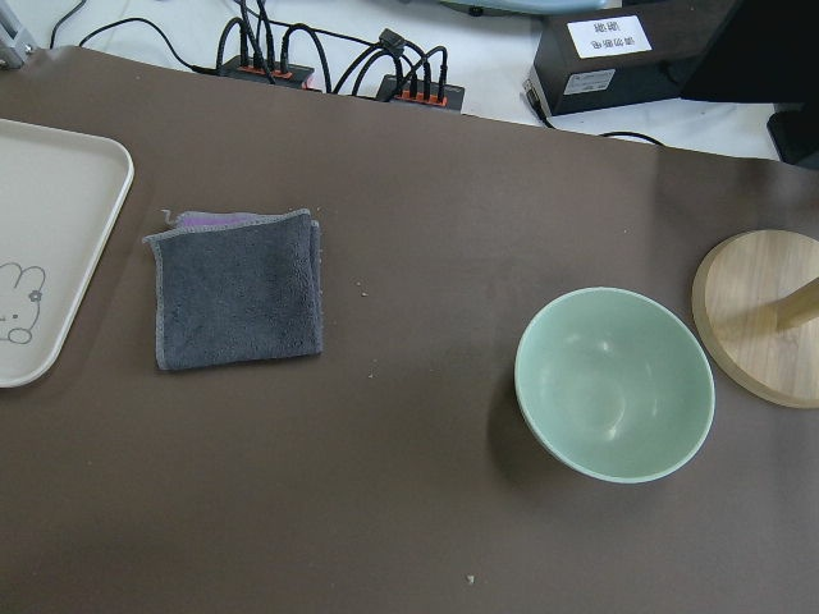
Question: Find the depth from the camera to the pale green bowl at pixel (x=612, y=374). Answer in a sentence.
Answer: Seen from the camera, the pale green bowl at pixel (x=612, y=374) lies at a depth of 0.443 m.

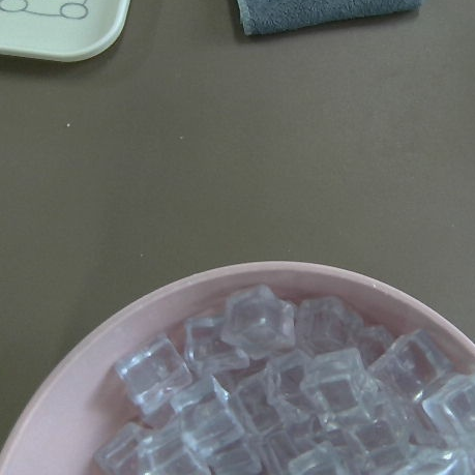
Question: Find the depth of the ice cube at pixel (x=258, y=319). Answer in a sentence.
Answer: Seen from the camera, the ice cube at pixel (x=258, y=319) lies at a depth of 0.197 m.

